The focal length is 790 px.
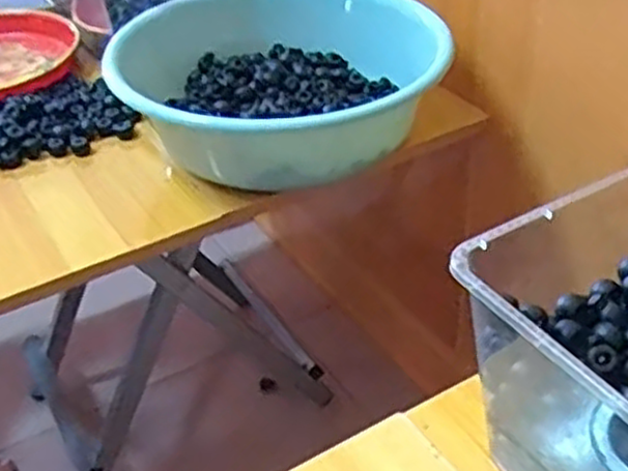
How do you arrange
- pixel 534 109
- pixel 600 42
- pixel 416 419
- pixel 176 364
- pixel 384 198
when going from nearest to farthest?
pixel 416 419 < pixel 600 42 < pixel 534 109 < pixel 176 364 < pixel 384 198

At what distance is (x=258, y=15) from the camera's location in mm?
844

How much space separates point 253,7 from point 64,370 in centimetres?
63.9

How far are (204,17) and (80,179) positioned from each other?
0.204m

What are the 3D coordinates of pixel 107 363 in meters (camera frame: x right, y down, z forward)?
(-0.320, 0.199, 1.239)

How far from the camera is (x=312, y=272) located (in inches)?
59.75

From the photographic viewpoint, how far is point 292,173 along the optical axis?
666 mm

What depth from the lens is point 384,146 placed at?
0.689m

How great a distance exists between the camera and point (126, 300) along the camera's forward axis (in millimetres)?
1287

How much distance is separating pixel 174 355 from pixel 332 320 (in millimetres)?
359

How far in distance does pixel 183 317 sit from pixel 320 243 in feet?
1.129

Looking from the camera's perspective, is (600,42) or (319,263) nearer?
(600,42)

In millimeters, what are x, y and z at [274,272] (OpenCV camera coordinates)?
(-76, 71, 1515)

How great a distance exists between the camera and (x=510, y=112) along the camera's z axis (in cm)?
75.9

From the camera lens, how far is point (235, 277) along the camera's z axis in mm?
1302

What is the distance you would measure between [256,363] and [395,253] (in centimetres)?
35.1

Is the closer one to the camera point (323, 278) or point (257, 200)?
point (257, 200)

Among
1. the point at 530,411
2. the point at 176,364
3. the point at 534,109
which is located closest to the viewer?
the point at 530,411

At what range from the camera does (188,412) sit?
1394 millimetres

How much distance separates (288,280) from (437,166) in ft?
1.192

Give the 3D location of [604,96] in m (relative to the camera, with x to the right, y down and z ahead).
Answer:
(0.245, -0.117, 0.664)

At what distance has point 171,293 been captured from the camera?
923 mm

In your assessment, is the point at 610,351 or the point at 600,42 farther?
the point at 600,42
